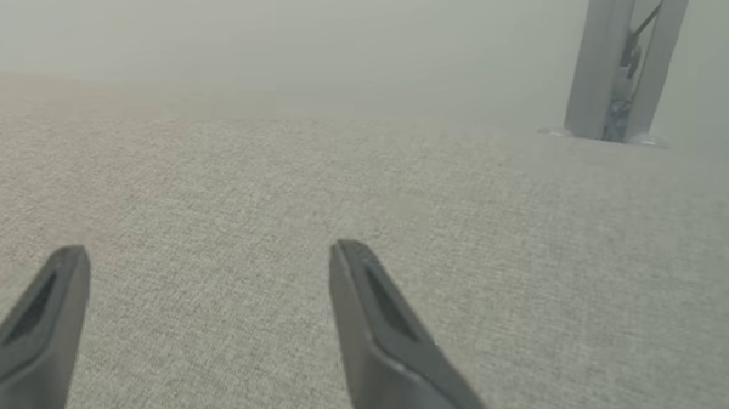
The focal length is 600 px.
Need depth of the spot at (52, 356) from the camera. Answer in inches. 2.8 in
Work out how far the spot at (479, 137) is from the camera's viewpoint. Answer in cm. 32.5 cm
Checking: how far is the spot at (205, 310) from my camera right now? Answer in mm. 197 mm
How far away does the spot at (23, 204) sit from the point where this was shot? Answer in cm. 25.3 cm
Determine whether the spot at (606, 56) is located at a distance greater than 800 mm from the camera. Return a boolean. False
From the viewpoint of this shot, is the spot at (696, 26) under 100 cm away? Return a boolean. True
